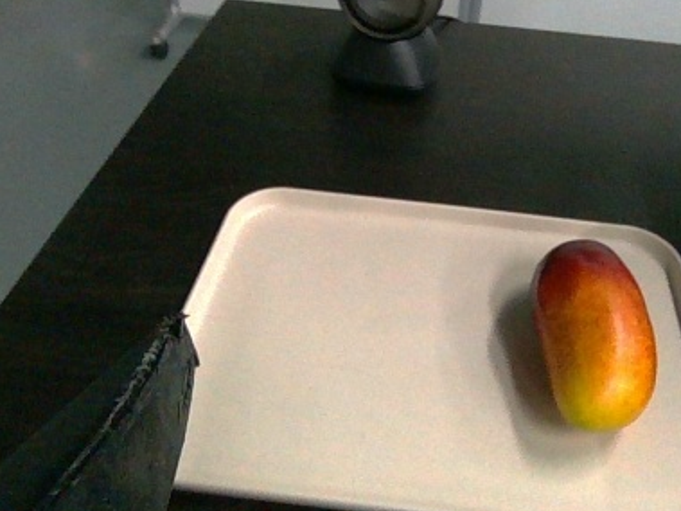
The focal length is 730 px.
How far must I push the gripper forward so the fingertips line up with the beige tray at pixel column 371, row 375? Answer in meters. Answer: approx. 0.217m
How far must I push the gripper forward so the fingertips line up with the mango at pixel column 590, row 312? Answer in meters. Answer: approx. 0.214m
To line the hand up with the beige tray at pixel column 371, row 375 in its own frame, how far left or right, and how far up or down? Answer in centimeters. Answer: left by 3.4cm / down by 23.3cm
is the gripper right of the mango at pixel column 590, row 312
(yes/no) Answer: no
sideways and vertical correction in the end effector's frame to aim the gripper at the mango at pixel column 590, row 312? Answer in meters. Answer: right by 0.083m / down by 0.185m
